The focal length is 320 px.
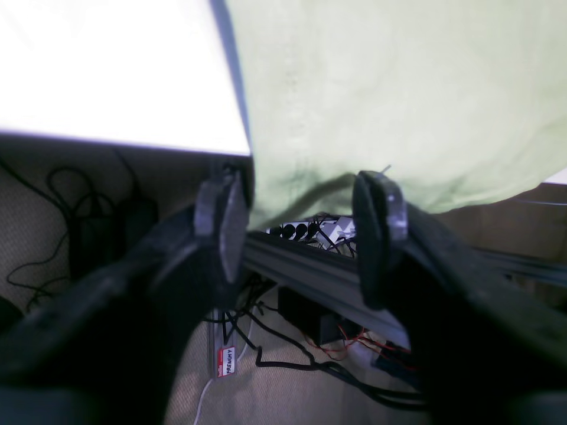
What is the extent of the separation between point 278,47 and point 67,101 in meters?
0.058

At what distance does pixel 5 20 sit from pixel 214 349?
3.117 feet

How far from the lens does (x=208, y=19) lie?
0.300 ft

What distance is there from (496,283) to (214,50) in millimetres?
91

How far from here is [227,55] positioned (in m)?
0.092

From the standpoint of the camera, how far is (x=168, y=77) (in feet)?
0.285

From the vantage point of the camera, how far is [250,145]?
0.319 ft

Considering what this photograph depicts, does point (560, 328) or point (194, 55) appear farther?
point (194, 55)

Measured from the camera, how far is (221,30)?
0.092 metres

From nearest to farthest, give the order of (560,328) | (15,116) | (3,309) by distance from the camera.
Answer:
(560,328) → (15,116) → (3,309)

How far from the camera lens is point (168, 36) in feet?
0.284

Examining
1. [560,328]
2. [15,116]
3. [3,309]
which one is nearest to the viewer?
[560,328]

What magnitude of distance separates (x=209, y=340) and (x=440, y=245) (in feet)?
3.081

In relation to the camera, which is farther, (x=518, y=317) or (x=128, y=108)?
(x=128, y=108)

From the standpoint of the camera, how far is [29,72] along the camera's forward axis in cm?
7.3

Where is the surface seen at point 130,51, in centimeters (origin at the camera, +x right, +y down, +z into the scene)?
(-3.8, -4.0, 8.2)

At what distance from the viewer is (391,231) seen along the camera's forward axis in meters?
0.077

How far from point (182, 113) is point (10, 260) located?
2.642 ft

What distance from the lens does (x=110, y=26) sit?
8.0cm

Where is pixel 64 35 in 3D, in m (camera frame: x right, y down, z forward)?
(-0.049, -0.040, 0.076)

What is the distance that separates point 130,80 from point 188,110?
15mm

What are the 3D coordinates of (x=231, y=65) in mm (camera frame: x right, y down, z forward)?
(-15, -42, 92)

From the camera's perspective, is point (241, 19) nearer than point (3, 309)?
Yes
